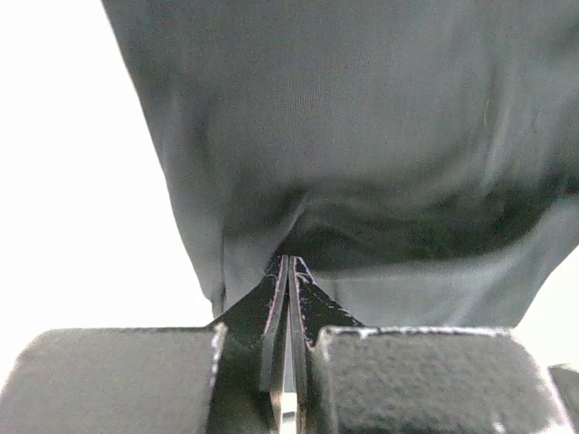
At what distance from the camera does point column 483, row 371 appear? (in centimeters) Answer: About 3.0 centimeters.
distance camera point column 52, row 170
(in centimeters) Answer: About 14.1 centimeters.
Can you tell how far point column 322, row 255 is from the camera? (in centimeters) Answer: About 18.4 centimeters.
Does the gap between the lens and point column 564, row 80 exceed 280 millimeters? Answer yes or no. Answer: No.
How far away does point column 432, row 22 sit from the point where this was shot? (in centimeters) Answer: About 13.3 centimeters.
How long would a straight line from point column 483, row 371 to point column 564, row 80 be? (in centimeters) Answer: About 18.4 centimeters.
